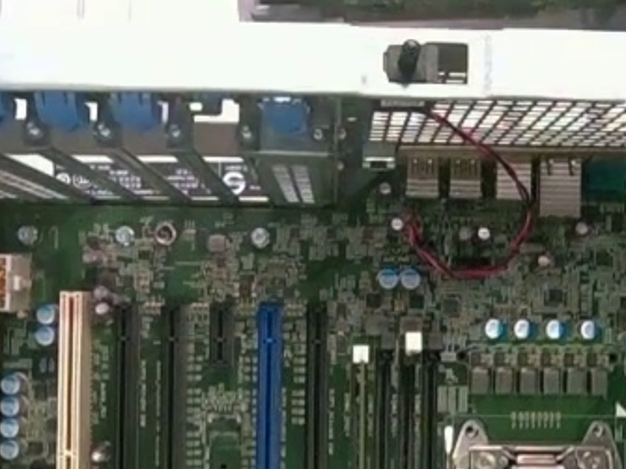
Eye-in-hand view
farther from camera: point (428, 45) than point (524, 281)?
no
What is the distance between the camera and point (318, 212)? Tell me briefly.
32.7 cm, roughly.
Tell me how far into the scene point (131, 441) sits, measured from the camera. Tell me briefly.
About 31.6 cm.
